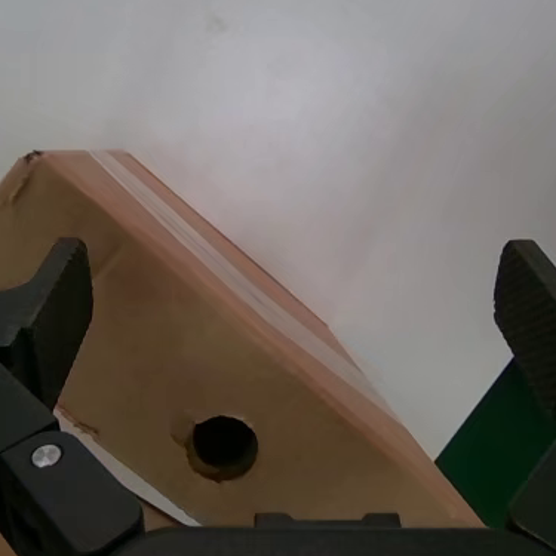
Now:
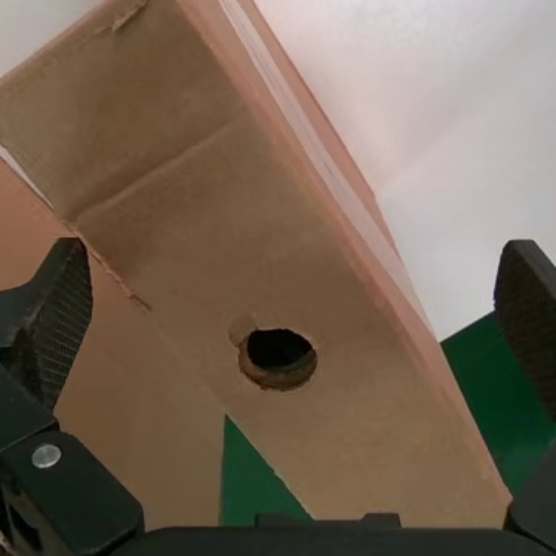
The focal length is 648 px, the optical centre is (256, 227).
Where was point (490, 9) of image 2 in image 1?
[368, 139]
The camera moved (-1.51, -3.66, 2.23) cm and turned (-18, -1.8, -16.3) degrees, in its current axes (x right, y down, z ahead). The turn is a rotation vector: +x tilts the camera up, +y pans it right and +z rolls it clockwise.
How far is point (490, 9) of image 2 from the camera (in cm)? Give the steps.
In image 1: (368, 139)
Lens distortion: small
Without the rotation = (368, 139) rotated by (18, 1.8, 16.3) degrees = (453, -40)
Parallax in y = -40 - 9 = -49 px
Pixels from centre = -40 - 227 = -267 px
Depth = (focal length * move down - pixels from centre * move ahead) / parallax = (648 * (-3.66) - (-267) * 2.23) / (-49) = (-2371.68 - (-595.41)) / (-49) = -1776.27 / (-49) = 36.3 cm
